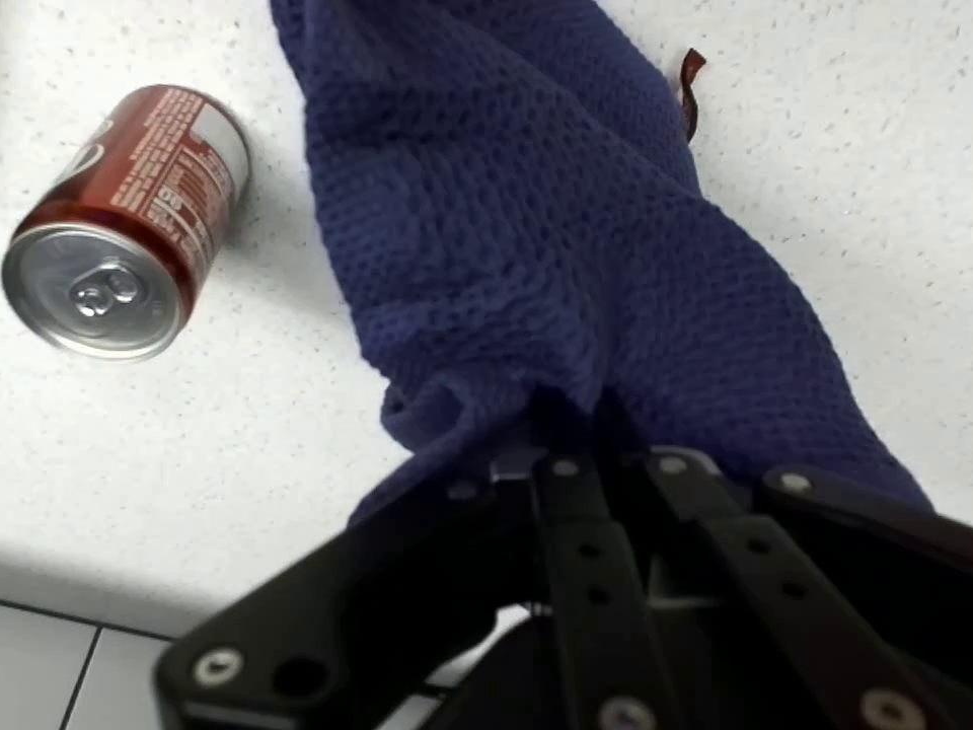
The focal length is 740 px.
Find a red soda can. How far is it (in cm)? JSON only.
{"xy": [142, 203], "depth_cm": 22.6}
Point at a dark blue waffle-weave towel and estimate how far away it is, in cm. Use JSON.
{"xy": [496, 203], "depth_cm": 13.9}
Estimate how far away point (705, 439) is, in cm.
14.1
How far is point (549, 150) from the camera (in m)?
0.15
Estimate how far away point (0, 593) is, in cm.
53.7
